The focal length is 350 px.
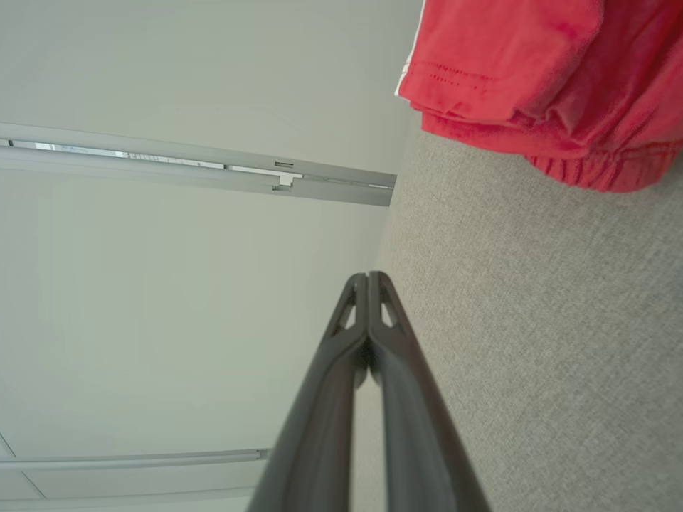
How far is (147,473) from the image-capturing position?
94.4 cm

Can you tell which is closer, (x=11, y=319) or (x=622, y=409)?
(x=622, y=409)

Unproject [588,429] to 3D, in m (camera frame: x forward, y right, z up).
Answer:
(0.136, 0.100, -0.071)

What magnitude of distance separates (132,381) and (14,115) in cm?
53.1

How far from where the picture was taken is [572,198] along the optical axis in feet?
0.49

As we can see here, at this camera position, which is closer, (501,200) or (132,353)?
(501,200)

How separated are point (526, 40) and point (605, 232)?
84 millimetres

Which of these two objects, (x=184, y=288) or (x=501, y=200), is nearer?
(x=501, y=200)

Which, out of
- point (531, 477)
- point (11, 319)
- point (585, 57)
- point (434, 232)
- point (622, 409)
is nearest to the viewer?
point (585, 57)

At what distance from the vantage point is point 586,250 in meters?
0.14

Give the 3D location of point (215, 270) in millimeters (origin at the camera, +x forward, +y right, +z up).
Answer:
(635, -223, -26)

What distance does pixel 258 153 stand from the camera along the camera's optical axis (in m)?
0.53

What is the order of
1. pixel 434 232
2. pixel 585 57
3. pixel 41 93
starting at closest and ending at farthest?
pixel 585 57 → pixel 434 232 → pixel 41 93

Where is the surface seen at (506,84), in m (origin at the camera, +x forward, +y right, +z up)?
(0.106, 0.052, 0.053)

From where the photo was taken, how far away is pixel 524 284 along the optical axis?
0.570 feet

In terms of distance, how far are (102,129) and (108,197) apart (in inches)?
3.87

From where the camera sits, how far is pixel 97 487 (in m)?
0.95

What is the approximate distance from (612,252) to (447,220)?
126 millimetres

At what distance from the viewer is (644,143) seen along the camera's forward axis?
97mm

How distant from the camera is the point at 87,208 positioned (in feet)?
1.72

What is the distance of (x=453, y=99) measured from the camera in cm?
13.9

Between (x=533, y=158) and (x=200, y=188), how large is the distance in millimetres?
504

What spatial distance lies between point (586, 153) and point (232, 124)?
1.601ft
